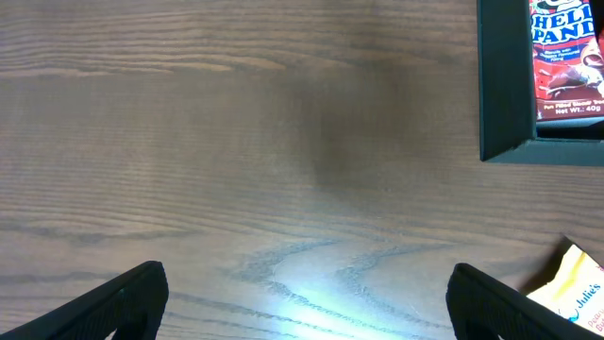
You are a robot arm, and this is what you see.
How far left or right should I steer the arm to line up with the packet near x=571, y=296?

Right: 21.8 cm

if the hand moves 6 cm straight ahead, does it still fall short of the packet near x=571, y=296
Yes or no?

Yes

Where does the packet near x=571, y=296 lie vertically with respect to the gripper's line of approach, according to the wrist camera?

Down: 12.9 cm

